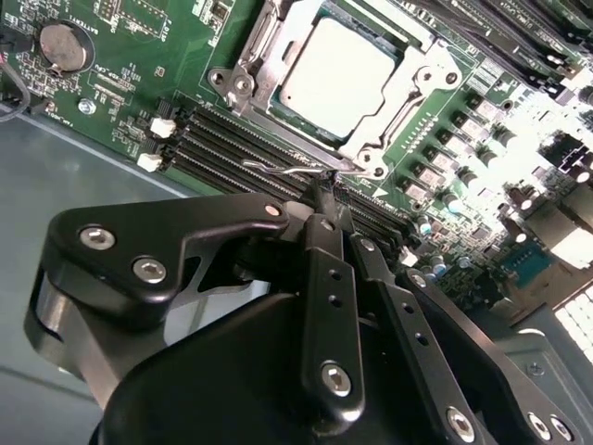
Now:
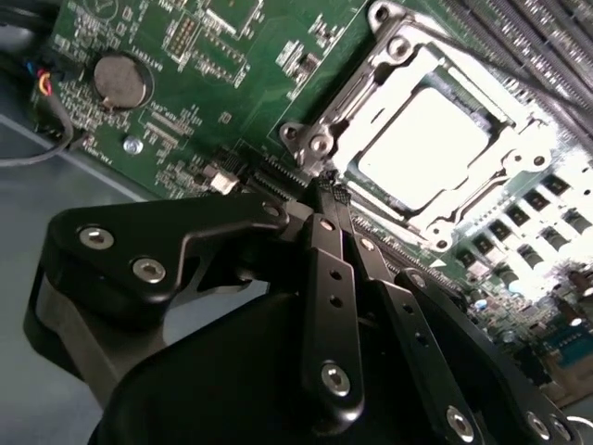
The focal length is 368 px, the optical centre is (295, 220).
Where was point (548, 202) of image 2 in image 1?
[469, 119]
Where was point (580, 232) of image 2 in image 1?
[505, 145]
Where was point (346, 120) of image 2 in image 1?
[261, 58]
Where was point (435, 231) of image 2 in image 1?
[366, 158]
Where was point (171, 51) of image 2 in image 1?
[102, 15]
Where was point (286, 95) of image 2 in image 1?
[208, 43]
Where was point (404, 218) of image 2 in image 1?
[334, 148]
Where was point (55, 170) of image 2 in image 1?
[25, 135]
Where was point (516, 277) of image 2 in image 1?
[455, 198]
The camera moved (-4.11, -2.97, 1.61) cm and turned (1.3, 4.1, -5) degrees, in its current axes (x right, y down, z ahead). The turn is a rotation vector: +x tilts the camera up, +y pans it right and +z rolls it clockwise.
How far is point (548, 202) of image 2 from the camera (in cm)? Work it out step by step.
Same point in image 1: (469, 119)
Lens distortion: small
With the camera's turn undone = (469, 119) rotated by (-1.3, -4.1, 5) degrees = (444, 145)
Shift in x = 444 - 548 = -104 px
Pixels from centre = 444 - 295 = 149 px
Depth = (focal length · move right - pixels from centre · move ahead) / shift = (368 · (-4.11) - 149 · 1.61) / (-104) = (-1512.48 - 239.89) / (-104) = -1752.37 / (-104) = 16.8 cm
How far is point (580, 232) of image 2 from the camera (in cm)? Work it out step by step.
Same point in image 1: (505, 145)
Lens distortion: small
With the camera's turn undone = (505, 145) rotated by (-1.3, -4.1, 5) degrees = (476, 173)
Shift in x = 476 - 580 = -104 px
Pixels from centre = 476 - 295 = 181 px
Depth = (focal length · move right - pixels from centre · move ahead) / shift = (368 · (-4.11) - 181 · 1.61) / (-104) = (-1512.48 - 291.41) / (-104) = -1803.89 / (-104) = 17.3 cm
